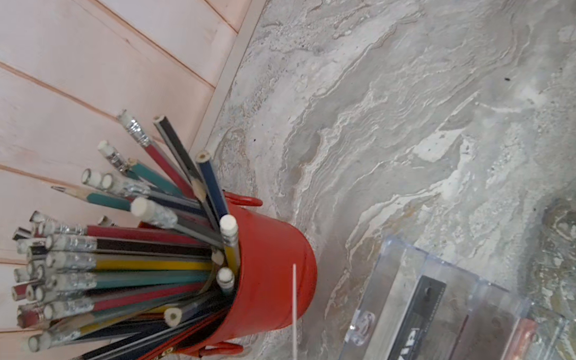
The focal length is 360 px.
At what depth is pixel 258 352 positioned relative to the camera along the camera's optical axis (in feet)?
0.999

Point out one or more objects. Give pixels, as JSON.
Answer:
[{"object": "teal credit card", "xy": [295, 333]}]

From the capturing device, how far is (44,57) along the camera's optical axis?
0.970 feet

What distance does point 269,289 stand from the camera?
0.228 metres

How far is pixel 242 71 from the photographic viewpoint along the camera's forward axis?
388 mm

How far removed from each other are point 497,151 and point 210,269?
217 millimetres

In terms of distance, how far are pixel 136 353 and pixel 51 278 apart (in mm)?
71

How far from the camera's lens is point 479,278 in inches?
9.41

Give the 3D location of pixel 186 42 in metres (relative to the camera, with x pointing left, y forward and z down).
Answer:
(0.104, 0.388, -0.130)

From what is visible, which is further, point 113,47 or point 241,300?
point 113,47

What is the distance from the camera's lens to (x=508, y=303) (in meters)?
0.230

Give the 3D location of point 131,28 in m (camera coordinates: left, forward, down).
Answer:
(0.142, 0.341, -0.125)

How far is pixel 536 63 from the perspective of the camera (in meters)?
0.262

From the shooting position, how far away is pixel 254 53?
386mm

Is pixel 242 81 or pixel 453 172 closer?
pixel 453 172

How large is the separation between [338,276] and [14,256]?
0.939 feet

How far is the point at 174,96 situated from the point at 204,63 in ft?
0.165

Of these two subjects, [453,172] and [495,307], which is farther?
[453,172]
